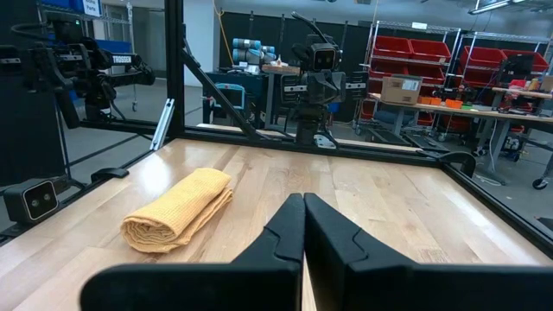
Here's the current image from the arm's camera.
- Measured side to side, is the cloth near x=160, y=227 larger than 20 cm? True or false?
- False
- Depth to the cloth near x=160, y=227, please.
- Approximately 34.5 cm
